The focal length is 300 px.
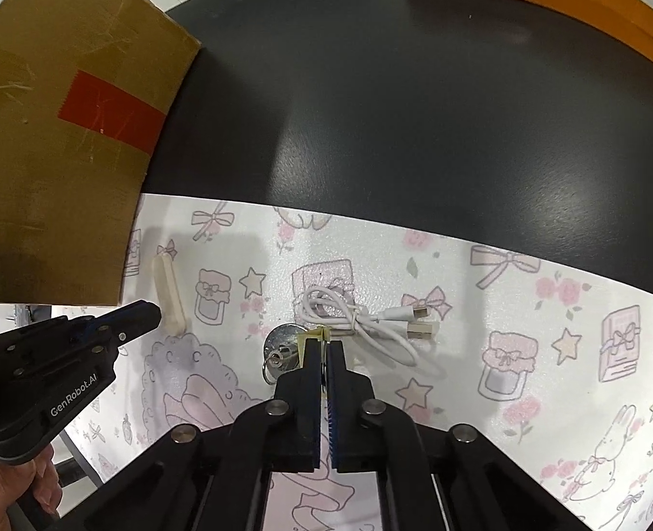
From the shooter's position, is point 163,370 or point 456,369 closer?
point 456,369

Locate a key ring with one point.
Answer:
(281, 348)

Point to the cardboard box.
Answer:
(43, 161)

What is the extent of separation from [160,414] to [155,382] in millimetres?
30

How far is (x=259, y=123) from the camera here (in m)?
0.194

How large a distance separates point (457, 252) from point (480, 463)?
10.9cm

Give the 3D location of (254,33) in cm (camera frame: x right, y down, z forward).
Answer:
(-6.6, -22.1, 21.3)

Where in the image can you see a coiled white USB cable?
(355,317)

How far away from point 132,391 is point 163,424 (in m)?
0.049

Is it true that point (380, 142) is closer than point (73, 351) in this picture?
No

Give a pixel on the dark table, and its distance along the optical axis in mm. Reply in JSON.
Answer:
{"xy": [413, 112], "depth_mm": 158}

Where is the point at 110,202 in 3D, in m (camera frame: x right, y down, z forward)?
(-0.183, -0.055, 0.200)

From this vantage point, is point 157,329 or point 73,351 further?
point 157,329

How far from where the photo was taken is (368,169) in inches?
6.47

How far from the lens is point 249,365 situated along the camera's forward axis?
0.581 feet

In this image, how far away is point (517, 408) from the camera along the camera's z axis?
0.123 meters

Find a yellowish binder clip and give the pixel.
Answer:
(316, 333)

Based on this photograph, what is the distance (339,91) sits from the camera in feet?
0.577

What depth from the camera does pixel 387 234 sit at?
0.515 feet

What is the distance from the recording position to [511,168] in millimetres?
137

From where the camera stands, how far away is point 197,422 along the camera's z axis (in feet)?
0.619

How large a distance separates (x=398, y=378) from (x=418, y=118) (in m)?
0.150
